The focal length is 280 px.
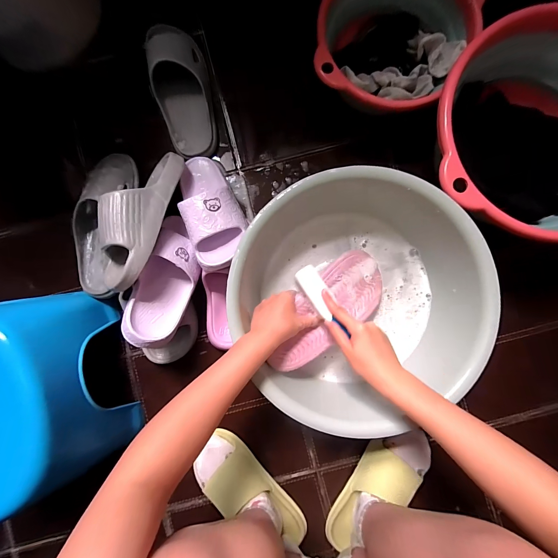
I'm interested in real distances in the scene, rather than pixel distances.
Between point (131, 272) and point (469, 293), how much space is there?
514 millimetres

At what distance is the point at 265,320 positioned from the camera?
41.1cm

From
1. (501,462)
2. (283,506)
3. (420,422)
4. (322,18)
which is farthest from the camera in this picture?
(283,506)

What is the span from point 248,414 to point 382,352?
1.036 ft

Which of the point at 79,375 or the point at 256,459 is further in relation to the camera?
the point at 256,459

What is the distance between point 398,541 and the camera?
0.259 m

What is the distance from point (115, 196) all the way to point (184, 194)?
13.2cm

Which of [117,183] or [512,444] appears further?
[117,183]

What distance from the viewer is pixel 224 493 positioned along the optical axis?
47.9 centimetres

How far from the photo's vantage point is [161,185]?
1.508 ft

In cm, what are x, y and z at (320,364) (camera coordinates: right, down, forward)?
(7.8, 16.0, 51.6)

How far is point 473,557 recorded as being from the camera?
8.01 inches

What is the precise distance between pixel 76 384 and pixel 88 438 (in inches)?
3.73

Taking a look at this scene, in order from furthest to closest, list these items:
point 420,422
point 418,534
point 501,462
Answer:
point 420,422, point 501,462, point 418,534

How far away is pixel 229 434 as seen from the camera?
52.7 centimetres

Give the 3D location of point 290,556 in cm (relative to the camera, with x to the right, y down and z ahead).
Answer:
(1.6, 38.5, 38.4)

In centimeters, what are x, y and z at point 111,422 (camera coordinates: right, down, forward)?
(-28.9, 24.8, 47.7)

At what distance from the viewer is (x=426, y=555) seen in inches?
8.95

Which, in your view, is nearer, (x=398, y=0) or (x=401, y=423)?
(x=401, y=423)

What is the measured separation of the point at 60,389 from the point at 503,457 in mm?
554

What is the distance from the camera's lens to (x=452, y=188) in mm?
409

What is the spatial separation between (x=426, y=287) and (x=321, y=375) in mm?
255

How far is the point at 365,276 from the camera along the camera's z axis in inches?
19.57
